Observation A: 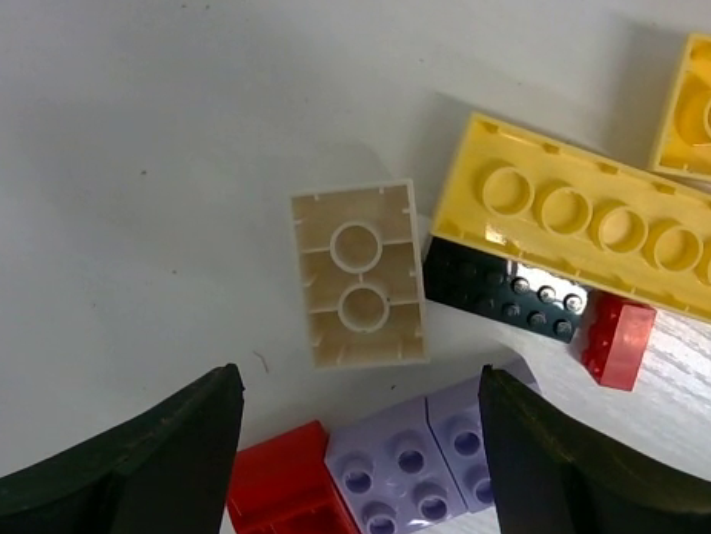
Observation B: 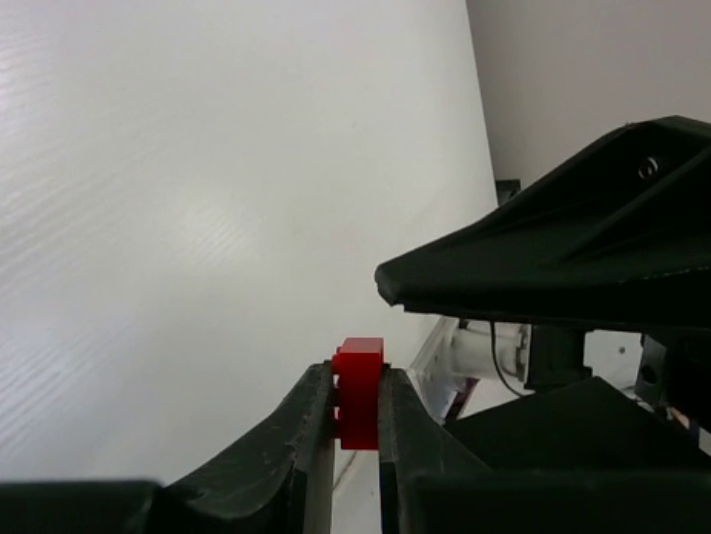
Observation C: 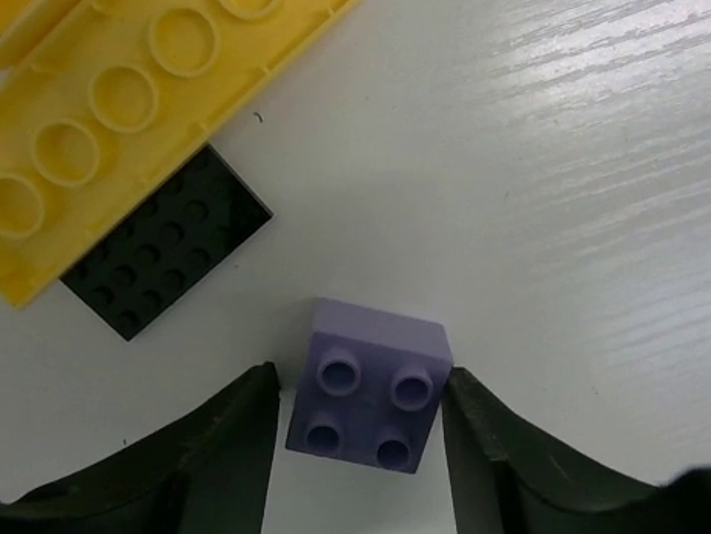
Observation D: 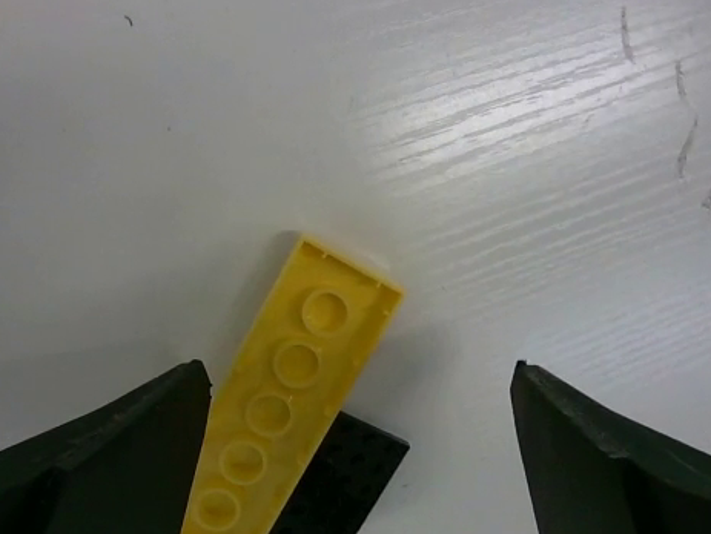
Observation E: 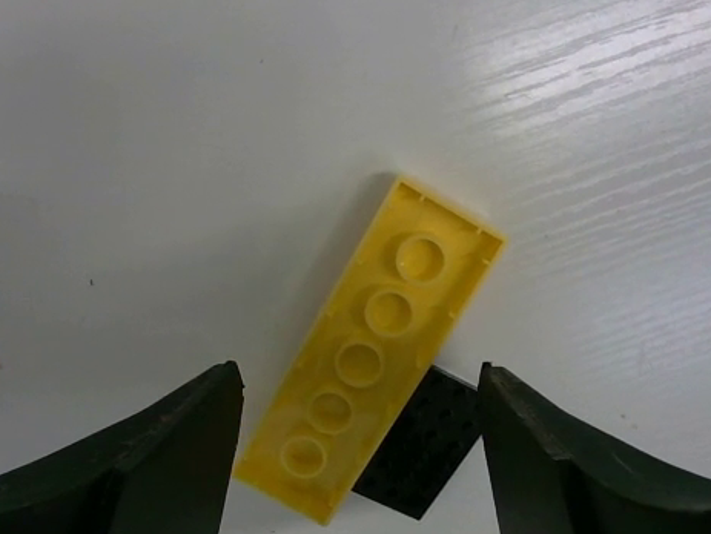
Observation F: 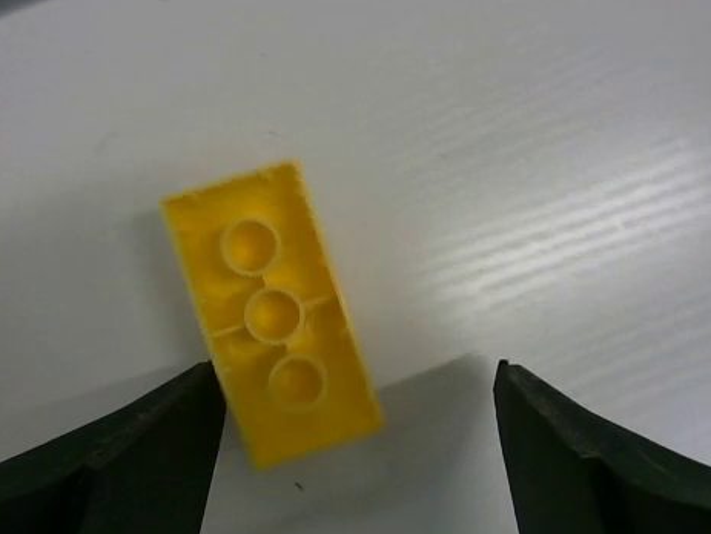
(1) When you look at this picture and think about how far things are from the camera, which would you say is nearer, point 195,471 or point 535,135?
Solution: point 195,471
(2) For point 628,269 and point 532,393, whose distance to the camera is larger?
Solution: Point 628,269 sits farther back.
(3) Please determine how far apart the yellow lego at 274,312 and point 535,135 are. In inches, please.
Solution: Around 3.2 inches.
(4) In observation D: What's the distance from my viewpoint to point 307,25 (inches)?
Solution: Roughly 6.2 inches from the viewpoint.
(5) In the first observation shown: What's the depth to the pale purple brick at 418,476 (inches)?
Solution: 6.5 inches from the camera.
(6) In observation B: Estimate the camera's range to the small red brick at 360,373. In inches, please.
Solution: It's about 5.4 inches away.
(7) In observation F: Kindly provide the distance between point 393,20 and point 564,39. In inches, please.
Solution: I get 1.8 inches.
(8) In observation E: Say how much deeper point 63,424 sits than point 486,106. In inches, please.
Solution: 1.0 inches.
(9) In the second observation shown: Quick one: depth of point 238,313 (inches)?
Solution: I'd estimate 14.8 inches.
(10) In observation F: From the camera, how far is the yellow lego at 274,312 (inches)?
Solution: Approximately 5.2 inches.
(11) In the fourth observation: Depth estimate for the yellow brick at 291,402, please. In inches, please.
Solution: Its depth is about 6.3 inches.
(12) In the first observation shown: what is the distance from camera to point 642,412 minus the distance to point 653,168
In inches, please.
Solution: Looks like 1.3 inches.
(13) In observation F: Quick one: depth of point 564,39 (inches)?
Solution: Roughly 6.2 inches from the viewpoint.
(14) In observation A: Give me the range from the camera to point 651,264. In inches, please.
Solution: Somewhere near 6.1 inches.
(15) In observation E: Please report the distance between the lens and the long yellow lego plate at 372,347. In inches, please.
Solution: I'd estimate 6.1 inches.
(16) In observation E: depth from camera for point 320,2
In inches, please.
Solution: Depth: 5.8 inches.
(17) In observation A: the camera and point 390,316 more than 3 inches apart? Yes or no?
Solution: yes
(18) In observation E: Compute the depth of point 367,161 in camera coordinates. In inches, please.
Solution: Approximately 6.2 inches.
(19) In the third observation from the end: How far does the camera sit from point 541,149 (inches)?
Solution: It's about 6.7 inches away.
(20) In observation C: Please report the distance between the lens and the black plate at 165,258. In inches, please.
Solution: About 5.5 inches from the camera.
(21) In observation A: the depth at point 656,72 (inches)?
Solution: It's 6.2 inches away.
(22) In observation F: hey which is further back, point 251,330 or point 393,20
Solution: The farther one is point 393,20.
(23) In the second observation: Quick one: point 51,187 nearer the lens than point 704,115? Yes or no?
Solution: yes
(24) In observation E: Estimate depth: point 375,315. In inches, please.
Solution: About 6.1 inches.
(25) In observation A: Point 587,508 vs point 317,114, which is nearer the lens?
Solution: Point 587,508 is closer.
